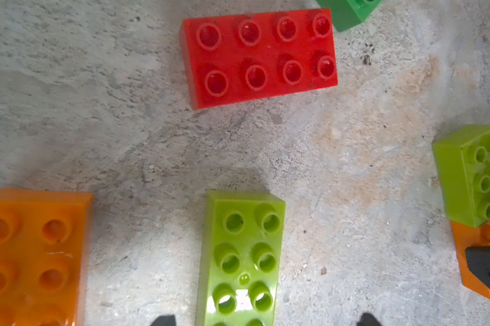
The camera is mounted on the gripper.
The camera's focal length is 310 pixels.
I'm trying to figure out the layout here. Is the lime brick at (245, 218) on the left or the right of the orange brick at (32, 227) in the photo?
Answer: right
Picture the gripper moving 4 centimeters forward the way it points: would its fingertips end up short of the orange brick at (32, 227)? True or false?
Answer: False
